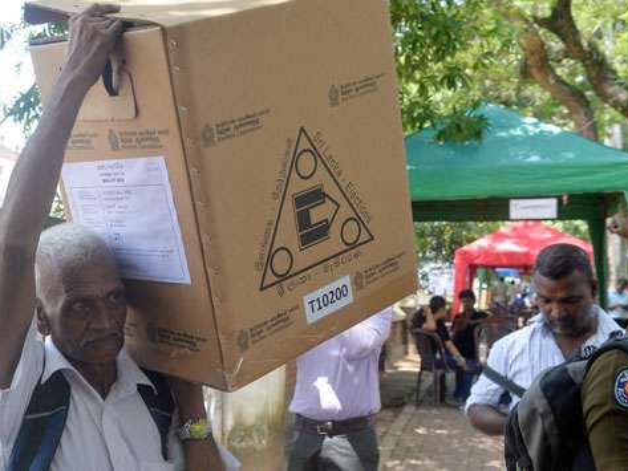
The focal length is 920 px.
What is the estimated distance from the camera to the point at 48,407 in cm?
183

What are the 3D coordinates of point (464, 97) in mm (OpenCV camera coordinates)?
(1251, -1152, 7708)

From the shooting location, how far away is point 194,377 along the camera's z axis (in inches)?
74.5

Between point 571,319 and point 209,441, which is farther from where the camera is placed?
point 571,319

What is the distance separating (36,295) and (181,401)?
419 millimetres

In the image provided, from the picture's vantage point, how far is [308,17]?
1868 mm

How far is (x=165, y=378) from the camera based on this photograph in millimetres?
2068

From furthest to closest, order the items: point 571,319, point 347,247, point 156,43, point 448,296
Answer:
point 448,296, point 571,319, point 347,247, point 156,43

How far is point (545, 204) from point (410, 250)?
499 cm

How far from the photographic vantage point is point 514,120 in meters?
6.97

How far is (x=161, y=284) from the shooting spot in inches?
73.7

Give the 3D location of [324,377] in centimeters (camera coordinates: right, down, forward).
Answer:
(5, 69, 444)

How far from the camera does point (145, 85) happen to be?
171cm

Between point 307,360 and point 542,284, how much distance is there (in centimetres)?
155

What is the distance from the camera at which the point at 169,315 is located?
1.89 metres

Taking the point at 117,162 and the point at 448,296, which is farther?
the point at 448,296

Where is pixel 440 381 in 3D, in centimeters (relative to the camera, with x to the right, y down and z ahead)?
(155, 180, 1135)

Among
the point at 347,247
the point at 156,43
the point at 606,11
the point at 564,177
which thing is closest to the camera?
the point at 156,43

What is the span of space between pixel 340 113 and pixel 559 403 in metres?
0.75

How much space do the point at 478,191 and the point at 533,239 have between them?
11.6m

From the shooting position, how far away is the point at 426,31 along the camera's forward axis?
6853 mm

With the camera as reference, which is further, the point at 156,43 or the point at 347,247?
the point at 347,247

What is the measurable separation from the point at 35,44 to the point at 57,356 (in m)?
0.69
